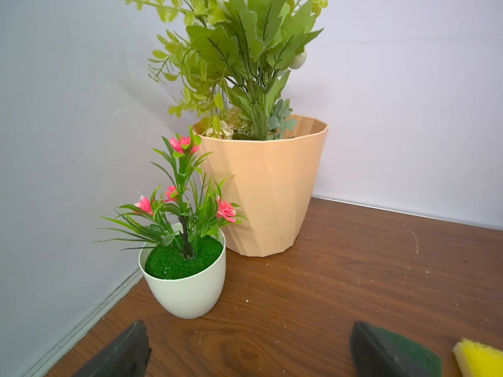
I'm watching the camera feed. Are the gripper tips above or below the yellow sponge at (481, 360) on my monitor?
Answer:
In the picture, the gripper tips are above the yellow sponge at (481, 360).
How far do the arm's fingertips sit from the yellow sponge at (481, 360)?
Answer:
Around 26.7 centimetres to the yellow sponge at (481, 360).
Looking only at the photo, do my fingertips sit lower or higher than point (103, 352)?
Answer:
The fingertips are higher in the photo.
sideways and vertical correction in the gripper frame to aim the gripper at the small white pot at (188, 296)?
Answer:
To line the gripper up with the small white pot at (188, 296) in its own frame, it should move 6.3 centimetres left and 9.7 centimetres down.
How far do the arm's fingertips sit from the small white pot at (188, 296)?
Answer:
Around 15.1 centimetres to the small white pot at (188, 296).
